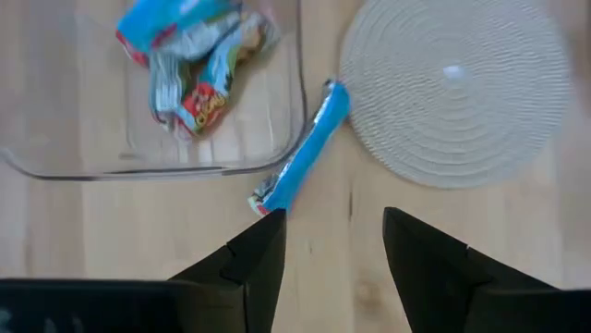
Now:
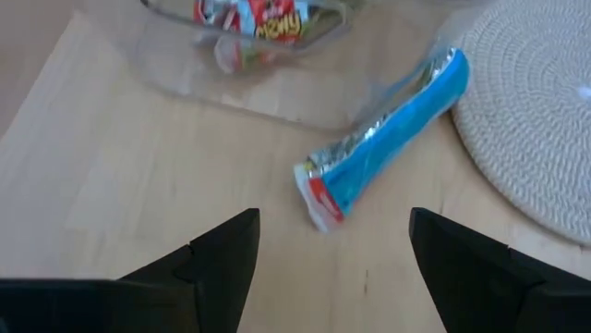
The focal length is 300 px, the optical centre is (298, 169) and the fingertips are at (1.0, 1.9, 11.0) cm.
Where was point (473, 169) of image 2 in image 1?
[369, 158]
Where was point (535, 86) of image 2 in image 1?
[409, 78]
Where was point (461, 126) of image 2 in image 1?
[356, 130]
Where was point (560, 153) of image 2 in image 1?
[431, 128]
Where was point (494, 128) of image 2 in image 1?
[379, 124]
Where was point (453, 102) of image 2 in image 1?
[343, 120]
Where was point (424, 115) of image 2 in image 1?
[319, 143]
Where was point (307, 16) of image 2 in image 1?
[226, 91]
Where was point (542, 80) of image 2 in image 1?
[416, 69]
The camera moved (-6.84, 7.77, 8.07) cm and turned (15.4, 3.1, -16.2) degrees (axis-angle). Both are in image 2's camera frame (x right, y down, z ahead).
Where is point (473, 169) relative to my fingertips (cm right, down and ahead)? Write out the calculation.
Match in image 1: (369, 158)
Lens distortion: small
Without the rotation = (369, 158) rotated by (-15.4, -3.1, 16.2) degrees = (343, 257)
Disparity in x = 343 − 473 = -130 px
Pixels from centre = 343 − 298 = 45 px
Depth = (focal length × move right − pixels from centre × move ahead) / disparity = (300 × (-6.84) − 45 × 8.07) / (-130) = (-2052 − 363.15) / (-130) = -2415.15 / (-130) = 18.6 cm
Right of the camera = (x − centre x) × depth / focal length = (473 − 298) × 18.6 / 300 = 10.9 cm
Down from the camera = (y − centre y) × depth / focal length = (169 − 169) × 18.6 / 300 = 0.0 cm
Offset = (right, down, depth) − fingertips = (10.9, 0.0, 18.6) − (1.0, 1.9, 11.0) = (9.9, -1.9, 7.6) cm
Would the fingertips close on that exact spot? no
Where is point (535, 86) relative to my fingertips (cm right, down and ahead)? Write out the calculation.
Match in image 1: (409, 78)
Lens distortion: small
Without the rotation = (409, 78) rotated by (-15.4, -3.1, 16.2) degrees = (397, 191)
Disparity in x = 397 − 535 = -138 px
Pixels from centre = 397 − 298 = 99 px
Depth = (focal length × move right − pixels from centre × move ahead) / disparity = (300 × (-6.84) − 99 × 8.07) / (-138) = (-2052 − 798.93) / (-138) = -2850.93 / (-138) = 20.7 cm
Right of the camera ≈ 16.6 cm
Down from the camera ≈ -5.8 cm
Offset = (right, down, depth) − fingertips = (16.6, -5.8, 20.7) − (1.0, 1.9, 11.0) = (15.6, -7.7, 9.7) cm
Would the fingertips close on that exact spot? no
